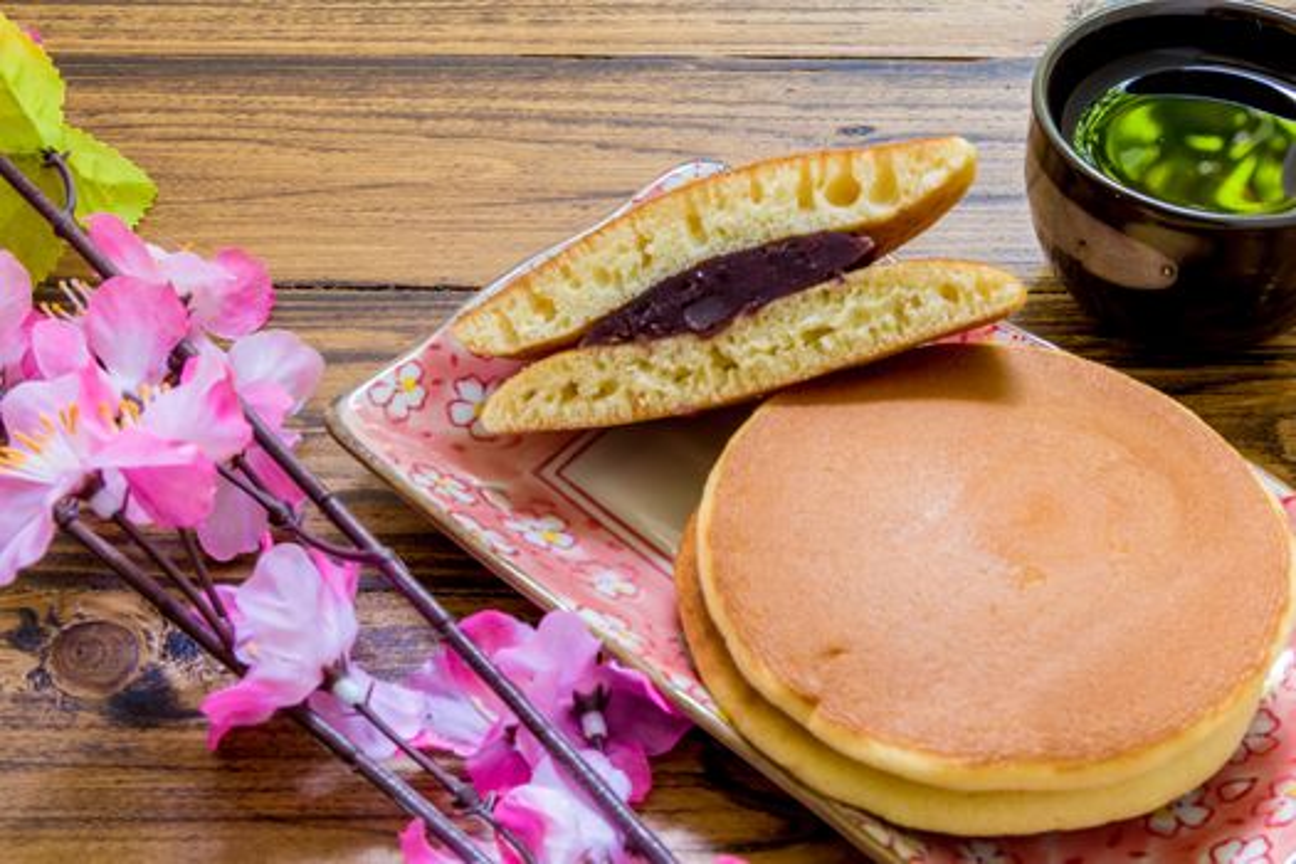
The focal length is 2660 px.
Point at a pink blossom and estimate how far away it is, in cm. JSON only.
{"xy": [554, 692], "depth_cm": 43.8}
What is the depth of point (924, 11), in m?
0.643
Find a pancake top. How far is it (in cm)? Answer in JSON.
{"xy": [996, 559], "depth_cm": 43.7}
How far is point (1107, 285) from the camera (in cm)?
51.9
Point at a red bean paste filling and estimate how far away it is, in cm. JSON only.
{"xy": [731, 287], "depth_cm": 49.1}
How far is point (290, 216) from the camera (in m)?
0.571
